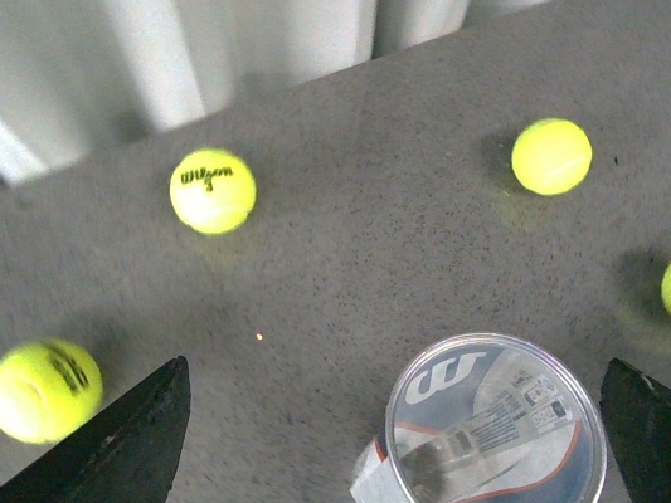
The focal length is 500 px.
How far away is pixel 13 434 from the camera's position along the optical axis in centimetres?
32.1

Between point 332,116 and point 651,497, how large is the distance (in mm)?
474

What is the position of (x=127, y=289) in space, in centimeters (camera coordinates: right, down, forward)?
(-17.1, 3.2, 41.5)

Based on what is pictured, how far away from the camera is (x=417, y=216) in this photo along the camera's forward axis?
18.22 inches

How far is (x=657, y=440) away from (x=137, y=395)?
0.089 meters

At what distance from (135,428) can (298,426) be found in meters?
0.309

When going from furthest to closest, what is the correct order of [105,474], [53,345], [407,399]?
[53,345], [407,399], [105,474]

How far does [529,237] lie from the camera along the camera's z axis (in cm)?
45.6

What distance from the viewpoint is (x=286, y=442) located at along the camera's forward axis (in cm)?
36.2

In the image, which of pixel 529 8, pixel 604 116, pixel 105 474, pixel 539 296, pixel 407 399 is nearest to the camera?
pixel 105 474

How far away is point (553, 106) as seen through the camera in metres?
0.536

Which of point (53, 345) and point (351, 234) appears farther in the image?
point (351, 234)

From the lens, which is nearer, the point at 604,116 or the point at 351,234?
the point at 351,234

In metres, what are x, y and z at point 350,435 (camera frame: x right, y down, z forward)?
(0.011, 0.137, 0.367)

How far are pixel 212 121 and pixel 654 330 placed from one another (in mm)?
449

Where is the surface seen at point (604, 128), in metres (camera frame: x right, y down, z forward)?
(0.282, -0.128, 0.522)

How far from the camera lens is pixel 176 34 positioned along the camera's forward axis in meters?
0.410

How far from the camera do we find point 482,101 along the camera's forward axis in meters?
0.537

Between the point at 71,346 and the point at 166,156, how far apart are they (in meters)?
0.207

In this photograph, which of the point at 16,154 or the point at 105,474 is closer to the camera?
the point at 105,474

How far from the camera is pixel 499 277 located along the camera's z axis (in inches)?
17.13

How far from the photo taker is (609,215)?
47.1cm

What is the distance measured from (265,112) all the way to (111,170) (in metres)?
0.158
